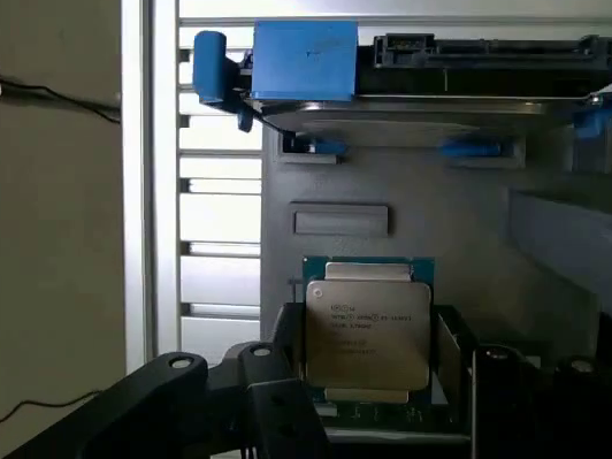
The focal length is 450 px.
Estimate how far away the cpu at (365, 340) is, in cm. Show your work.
True size ≈ 4.2 cm
Opposite edges: (365, 401), (367, 263)
Size in the image = √((367 − 365)² + (401 − 263)²) = 138 px
Depth = focal length × true size ÷ size in the image = 450 × 4.2 ÷ 138 = 13.7 cm
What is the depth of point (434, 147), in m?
0.257
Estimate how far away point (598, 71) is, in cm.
10.9
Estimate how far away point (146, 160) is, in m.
0.278
